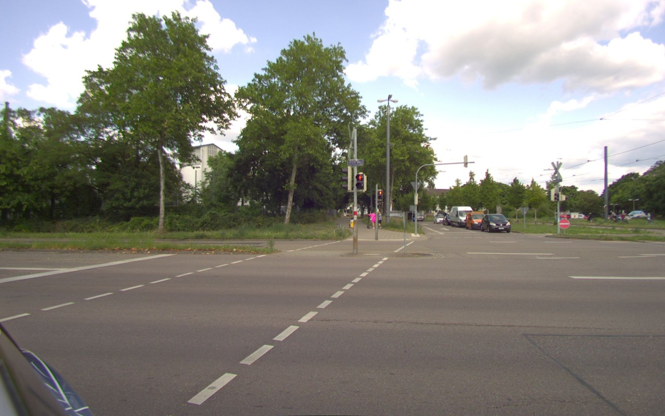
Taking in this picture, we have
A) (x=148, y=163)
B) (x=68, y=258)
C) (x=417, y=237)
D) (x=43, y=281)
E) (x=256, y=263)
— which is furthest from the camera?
(x=148, y=163)

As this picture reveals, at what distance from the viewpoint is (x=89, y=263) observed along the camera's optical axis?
10230 millimetres

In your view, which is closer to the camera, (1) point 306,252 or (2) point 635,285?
(2) point 635,285

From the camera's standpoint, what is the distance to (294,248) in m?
15.0

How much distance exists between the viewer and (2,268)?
940cm

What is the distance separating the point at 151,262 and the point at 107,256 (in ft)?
9.59

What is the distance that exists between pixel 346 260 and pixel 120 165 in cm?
2986

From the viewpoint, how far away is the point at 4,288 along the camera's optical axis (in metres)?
6.87

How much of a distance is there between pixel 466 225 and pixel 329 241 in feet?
79.1

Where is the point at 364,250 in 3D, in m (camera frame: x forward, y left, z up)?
(14.36, -1.56, -1.74)

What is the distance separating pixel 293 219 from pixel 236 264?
72.5 feet

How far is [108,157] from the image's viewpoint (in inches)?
1054

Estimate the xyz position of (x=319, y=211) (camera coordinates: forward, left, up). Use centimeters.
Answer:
(3966, 85, -53)

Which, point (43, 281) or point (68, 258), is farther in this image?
point (68, 258)

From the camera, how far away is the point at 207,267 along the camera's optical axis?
940 centimetres

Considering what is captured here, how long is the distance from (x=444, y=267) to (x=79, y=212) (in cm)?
3045

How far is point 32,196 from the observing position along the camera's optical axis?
26043mm

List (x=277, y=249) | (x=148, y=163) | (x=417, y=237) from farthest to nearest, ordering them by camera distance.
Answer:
(x=148, y=163), (x=417, y=237), (x=277, y=249)

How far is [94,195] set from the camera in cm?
2939

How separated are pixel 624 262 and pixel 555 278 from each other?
4294 mm

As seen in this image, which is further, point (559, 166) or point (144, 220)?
point (144, 220)

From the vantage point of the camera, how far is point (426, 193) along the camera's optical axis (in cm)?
7655

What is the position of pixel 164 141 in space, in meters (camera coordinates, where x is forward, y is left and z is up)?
(23.67, 11.16, 4.34)
